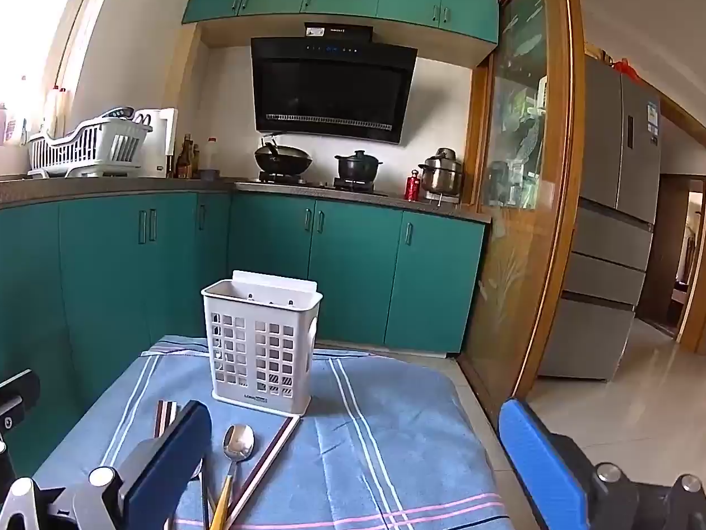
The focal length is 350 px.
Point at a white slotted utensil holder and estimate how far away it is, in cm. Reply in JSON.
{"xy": [261, 346], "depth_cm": 41.1}
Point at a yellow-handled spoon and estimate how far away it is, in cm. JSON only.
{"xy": [231, 473], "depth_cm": 32.1}
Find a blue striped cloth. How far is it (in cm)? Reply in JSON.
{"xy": [362, 501], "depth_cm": 31.7}
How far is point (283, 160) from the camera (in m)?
1.651
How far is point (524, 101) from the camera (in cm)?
125.9
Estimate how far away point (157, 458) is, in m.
0.074
